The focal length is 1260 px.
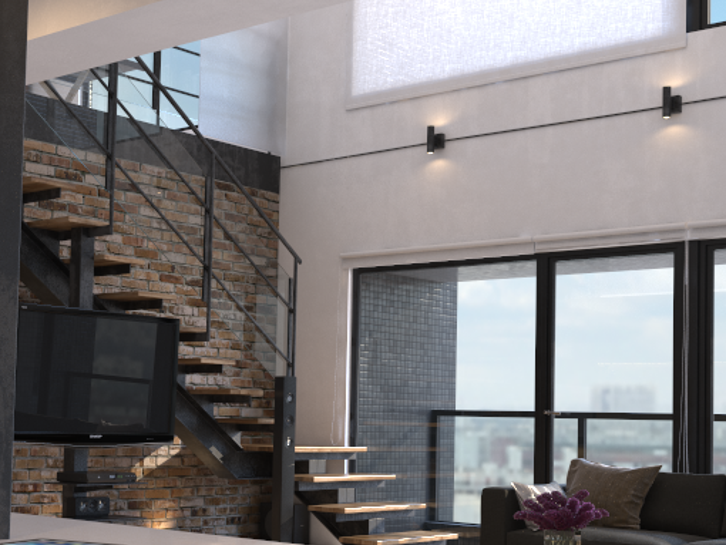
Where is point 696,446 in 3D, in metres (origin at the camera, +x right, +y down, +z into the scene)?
(1.96, 1.03, 7.51)

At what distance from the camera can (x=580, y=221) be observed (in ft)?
26.6

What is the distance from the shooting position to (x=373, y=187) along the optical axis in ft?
30.2

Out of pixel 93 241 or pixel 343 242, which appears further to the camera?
pixel 343 242

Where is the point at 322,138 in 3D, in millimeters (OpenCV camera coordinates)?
(-309, -999, 9545)

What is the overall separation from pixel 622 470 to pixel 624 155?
80.0 inches

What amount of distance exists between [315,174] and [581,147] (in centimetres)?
222

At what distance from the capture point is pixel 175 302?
8.83 m

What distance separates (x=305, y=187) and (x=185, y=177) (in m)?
2.05

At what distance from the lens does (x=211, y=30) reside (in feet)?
14.0

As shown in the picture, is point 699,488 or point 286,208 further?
point 286,208

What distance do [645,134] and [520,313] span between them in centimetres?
140

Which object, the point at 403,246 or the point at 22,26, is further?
the point at 403,246

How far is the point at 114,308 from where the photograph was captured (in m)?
7.69

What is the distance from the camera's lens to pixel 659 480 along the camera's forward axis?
7.09m

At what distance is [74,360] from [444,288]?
2894 mm

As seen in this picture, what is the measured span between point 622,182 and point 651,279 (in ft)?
2.05

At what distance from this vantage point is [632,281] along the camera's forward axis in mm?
7936

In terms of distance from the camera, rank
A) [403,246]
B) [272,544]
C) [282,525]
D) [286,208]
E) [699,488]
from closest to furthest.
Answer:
[272,544]
[699,488]
[282,525]
[403,246]
[286,208]

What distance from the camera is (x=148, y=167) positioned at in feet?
24.3

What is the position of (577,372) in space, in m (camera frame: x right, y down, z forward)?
(1.36, 0.64, 8.10)

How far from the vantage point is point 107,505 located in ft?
23.2

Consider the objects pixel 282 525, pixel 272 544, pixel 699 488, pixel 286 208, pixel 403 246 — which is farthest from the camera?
pixel 286 208
